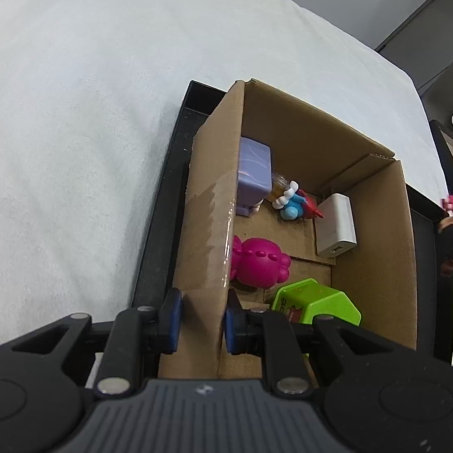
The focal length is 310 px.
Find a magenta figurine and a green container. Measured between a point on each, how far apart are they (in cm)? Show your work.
Magenta figurine: at (259, 263), depth ≈ 20.8 cm
Green container: at (302, 300), depth ≈ 19.2 cm
Difference across the image ≈ 3.6 cm
Depth difference = 20.8 - 19.2 = 1.6 cm
Total distance = √(difference across the image² + depth difference²) = √(3.6² + 1.6²) = 3.9 cm
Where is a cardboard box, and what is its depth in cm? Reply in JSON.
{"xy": [315, 149], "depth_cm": 22.4}
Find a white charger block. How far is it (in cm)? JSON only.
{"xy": [336, 233], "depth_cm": 24.3}
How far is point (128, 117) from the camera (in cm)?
25.7
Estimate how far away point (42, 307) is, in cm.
18.5
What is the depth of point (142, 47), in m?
0.29
